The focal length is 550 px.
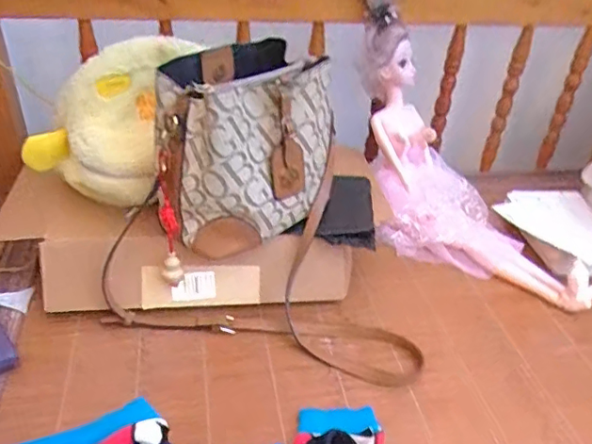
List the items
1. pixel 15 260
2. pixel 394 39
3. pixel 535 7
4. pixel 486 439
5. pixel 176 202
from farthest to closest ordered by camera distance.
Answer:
pixel 535 7, pixel 394 39, pixel 15 260, pixel 176 202, pixel 486 439

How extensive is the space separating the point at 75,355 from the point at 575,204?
794 millimetres

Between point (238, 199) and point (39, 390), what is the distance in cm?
28.8

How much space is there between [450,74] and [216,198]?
0.501m

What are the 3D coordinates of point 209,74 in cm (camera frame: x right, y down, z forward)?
(-10.2, -17.3, 66.2)

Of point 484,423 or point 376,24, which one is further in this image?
point 376,24

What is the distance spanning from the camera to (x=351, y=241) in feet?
2.206

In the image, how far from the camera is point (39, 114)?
87.9 centimetres

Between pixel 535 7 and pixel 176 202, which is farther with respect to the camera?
pixel 535 7

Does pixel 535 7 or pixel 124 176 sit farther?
pixel 535 7

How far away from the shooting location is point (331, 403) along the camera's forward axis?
0.565 meters

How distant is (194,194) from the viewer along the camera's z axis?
0.592 metres

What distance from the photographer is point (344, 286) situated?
69.4cm

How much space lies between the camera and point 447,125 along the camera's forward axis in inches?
37.95

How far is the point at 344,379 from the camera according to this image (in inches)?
23.50

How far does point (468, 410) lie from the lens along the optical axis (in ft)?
1.871

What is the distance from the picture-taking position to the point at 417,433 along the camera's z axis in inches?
21.24

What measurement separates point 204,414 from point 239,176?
0.808ft

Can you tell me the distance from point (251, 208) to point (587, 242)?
55.6 centimetres

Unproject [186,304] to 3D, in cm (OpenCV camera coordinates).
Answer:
(-13.2, 9.9, 65.6)

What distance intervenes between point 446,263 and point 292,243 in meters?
0.253

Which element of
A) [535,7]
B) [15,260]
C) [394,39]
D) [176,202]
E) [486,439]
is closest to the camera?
[486,439]

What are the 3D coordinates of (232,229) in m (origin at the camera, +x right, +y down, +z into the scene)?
(-0.072, 0.009, 0.621)
